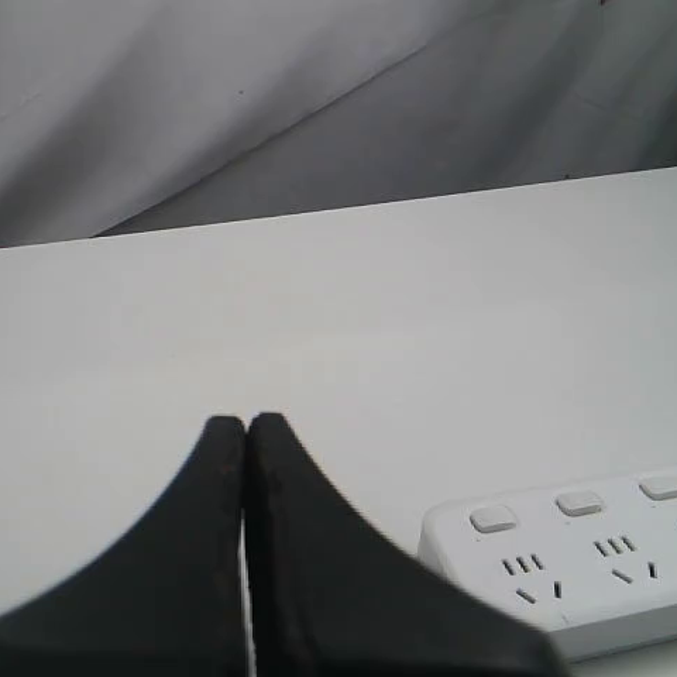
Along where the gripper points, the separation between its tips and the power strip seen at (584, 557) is 12.9 cm.
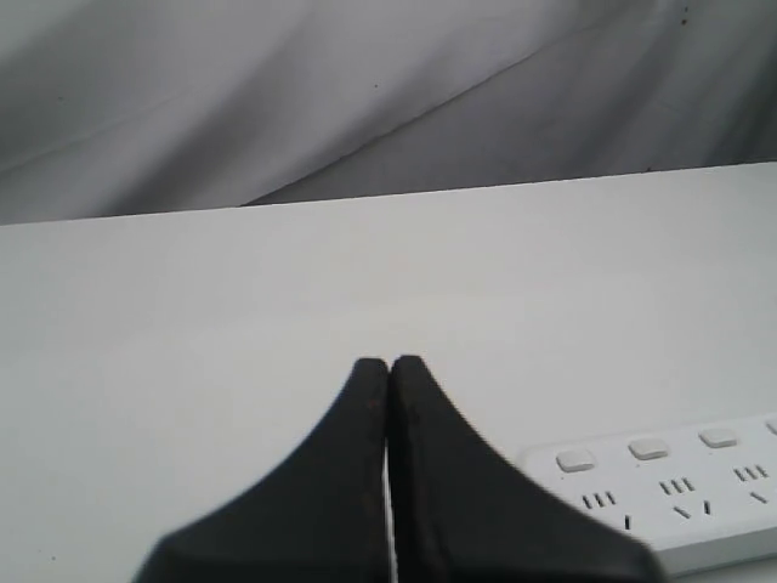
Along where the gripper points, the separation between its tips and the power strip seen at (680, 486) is 13.5 cm.
